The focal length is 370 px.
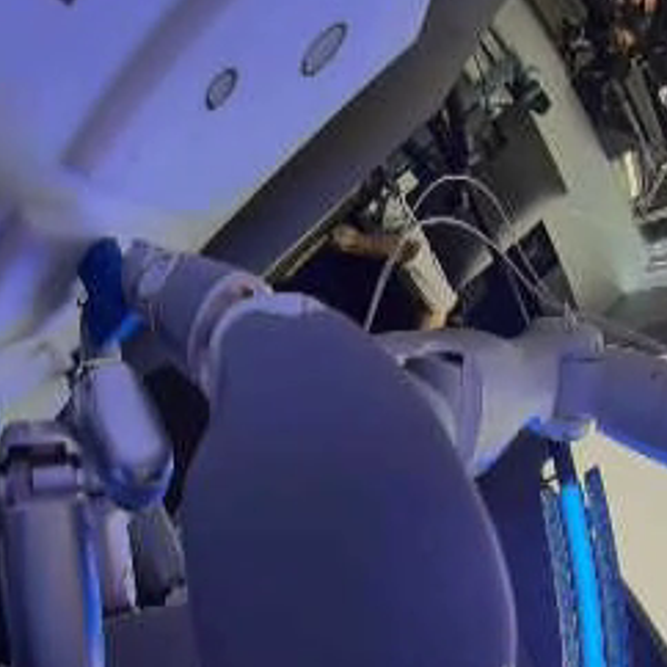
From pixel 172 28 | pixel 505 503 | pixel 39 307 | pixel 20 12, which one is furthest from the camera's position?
pixel 505 503

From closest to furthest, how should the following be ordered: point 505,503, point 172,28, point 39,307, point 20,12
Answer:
point 20,12 < point 172,28 < point 39,307 < point 505,503

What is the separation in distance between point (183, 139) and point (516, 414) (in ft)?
1.21

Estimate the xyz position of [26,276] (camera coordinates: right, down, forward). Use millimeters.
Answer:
(-99, -18, 92)

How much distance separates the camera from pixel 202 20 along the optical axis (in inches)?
3.00

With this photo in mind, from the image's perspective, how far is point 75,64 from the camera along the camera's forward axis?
59mm

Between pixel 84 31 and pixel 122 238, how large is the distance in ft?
0.28

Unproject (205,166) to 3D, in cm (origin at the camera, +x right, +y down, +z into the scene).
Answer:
(-4.9, -5.6, 14.1)

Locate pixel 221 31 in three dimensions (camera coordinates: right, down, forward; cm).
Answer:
(-2.4, -6.4, 8.3)

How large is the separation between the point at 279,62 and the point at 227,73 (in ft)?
0.09

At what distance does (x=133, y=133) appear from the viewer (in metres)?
0.09

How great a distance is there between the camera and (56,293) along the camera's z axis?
11.7 centimetres

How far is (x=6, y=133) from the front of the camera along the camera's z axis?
54 millimetres

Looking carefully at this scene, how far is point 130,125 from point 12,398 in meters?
0.17

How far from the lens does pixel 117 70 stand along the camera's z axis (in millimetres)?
71

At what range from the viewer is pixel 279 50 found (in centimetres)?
11.2

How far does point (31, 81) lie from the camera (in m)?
0.05

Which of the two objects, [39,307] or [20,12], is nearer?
[20,12]

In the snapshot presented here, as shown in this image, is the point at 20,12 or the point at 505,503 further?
the point at 505,503

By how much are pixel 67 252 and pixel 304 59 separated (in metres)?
0.10

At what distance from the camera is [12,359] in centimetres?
12.6
